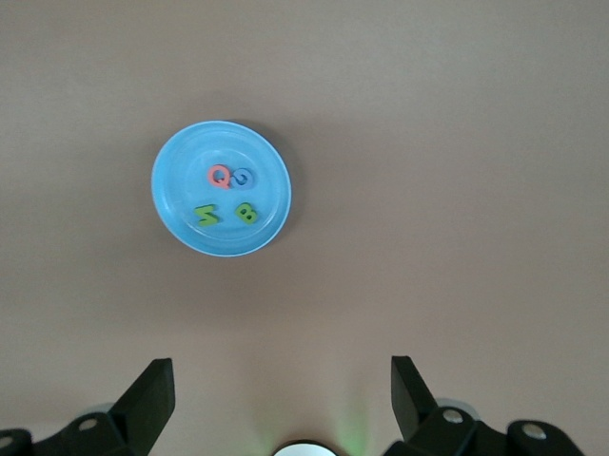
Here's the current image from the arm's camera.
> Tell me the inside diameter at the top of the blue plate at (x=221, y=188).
Around 0.187 meters
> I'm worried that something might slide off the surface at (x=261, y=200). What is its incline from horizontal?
Around 2°
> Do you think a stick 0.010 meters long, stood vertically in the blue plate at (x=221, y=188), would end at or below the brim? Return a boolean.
True
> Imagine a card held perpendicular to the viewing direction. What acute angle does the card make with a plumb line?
Around 70°
